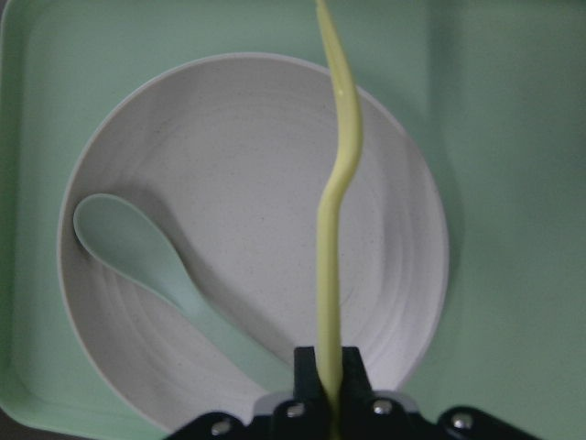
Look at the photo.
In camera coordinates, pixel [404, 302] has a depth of 21.5 cm.
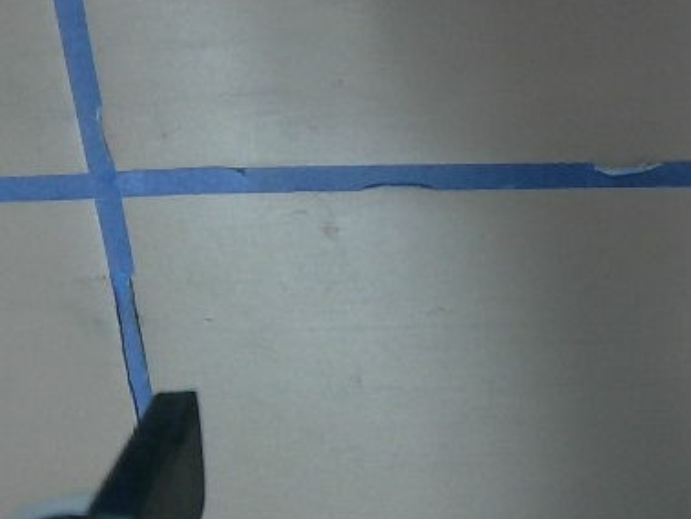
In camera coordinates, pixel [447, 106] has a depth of 28.6 cm.
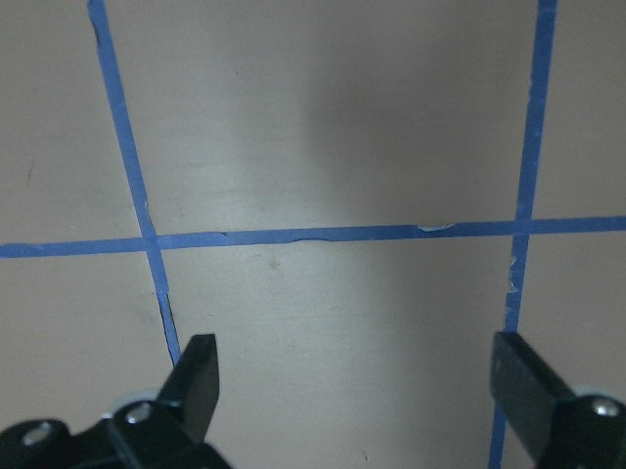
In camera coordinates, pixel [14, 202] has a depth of 29.9 cm.
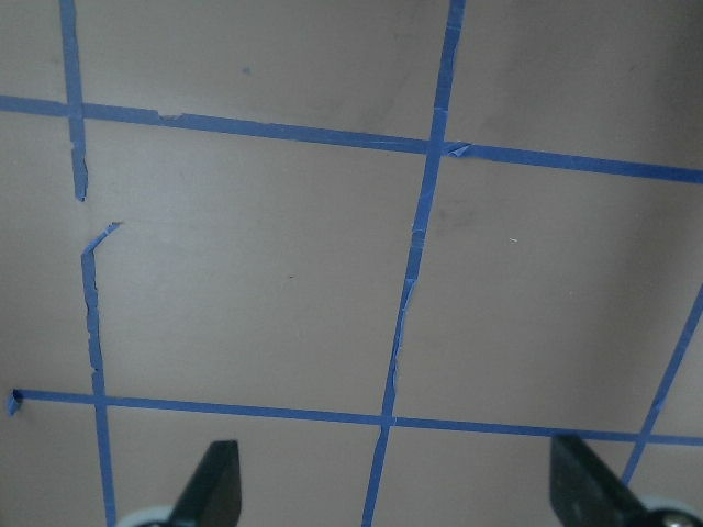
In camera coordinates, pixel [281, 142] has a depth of 34.8 cm.
